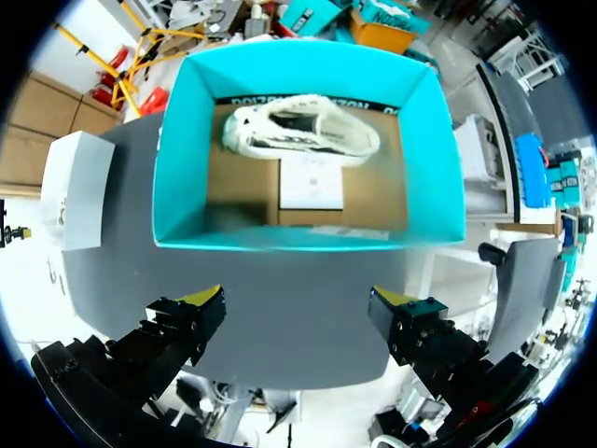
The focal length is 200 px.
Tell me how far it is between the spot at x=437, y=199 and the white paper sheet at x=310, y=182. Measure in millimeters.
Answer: 221 mm
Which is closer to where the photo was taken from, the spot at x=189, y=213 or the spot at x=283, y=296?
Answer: The spot at x=189, y=213
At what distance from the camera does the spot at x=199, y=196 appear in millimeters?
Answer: 312 mm
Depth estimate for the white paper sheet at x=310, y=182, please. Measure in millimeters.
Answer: 348 mm
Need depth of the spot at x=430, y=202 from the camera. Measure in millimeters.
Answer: 275 mm
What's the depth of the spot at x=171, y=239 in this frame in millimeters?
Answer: 225 mm
